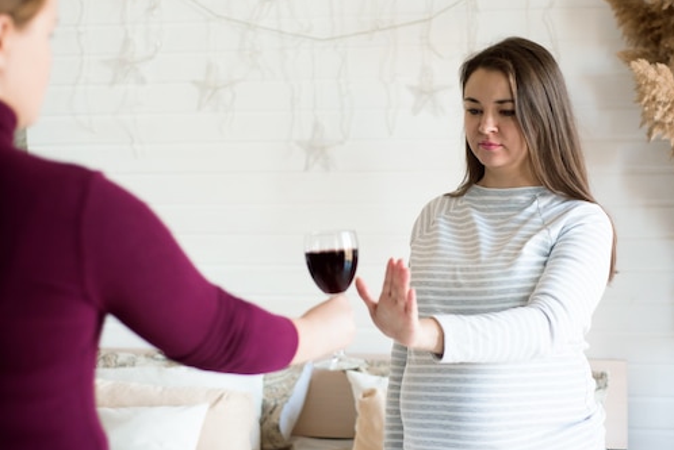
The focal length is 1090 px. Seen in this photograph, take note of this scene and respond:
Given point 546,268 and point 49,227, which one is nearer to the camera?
point 49,227

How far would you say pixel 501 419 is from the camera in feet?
6.73

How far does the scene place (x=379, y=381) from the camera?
3588 mm

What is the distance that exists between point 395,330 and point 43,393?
0.76m

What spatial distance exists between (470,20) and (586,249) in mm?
1787

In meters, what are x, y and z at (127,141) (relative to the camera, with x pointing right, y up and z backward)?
(-0.78, 0.31, -4.08)

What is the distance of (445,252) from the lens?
2248 millimetres

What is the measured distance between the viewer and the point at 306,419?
3.86 metres

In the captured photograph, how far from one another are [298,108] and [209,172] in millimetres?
411

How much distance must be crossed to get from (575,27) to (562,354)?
180cm

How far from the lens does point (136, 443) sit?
10.7 ft

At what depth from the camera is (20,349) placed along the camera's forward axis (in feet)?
3.52

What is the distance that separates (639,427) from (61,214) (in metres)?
2.93

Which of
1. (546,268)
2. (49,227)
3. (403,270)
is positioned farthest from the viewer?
(546,268)

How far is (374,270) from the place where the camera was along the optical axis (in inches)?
151

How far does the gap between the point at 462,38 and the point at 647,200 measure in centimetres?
84

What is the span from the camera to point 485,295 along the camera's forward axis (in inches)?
83.6

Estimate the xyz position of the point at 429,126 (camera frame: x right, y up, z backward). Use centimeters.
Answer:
(32, 34, -378)

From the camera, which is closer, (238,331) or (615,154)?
(238,331)

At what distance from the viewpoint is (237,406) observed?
3501 millimetres

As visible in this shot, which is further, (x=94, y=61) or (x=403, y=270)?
(x=94, y=61)

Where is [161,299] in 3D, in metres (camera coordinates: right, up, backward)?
(-0.18, -0.08, -1.14)

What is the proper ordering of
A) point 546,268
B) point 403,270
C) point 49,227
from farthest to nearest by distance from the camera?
point 546,268 > point 403,270 > point 49,227
